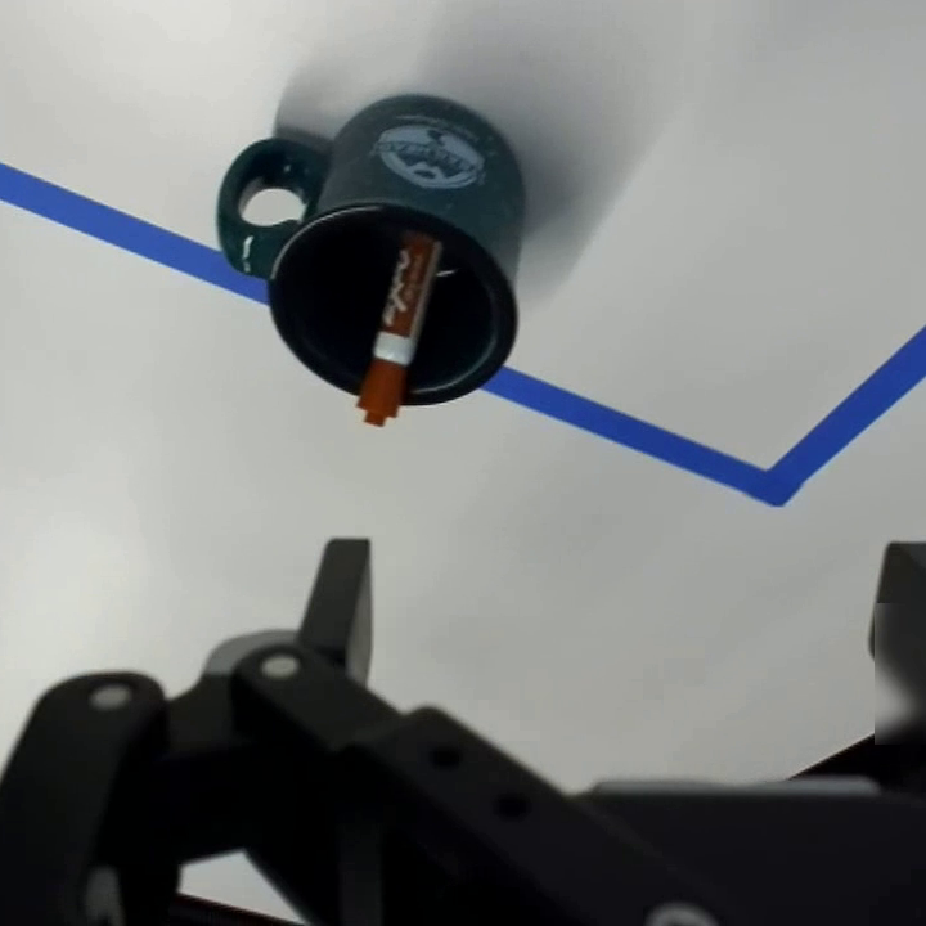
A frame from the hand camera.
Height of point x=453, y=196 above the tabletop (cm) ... 7.4
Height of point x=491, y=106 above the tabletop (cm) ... 0.0
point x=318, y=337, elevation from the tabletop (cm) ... 8.6
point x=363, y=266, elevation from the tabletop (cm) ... 3.4
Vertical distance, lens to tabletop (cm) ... 37.7
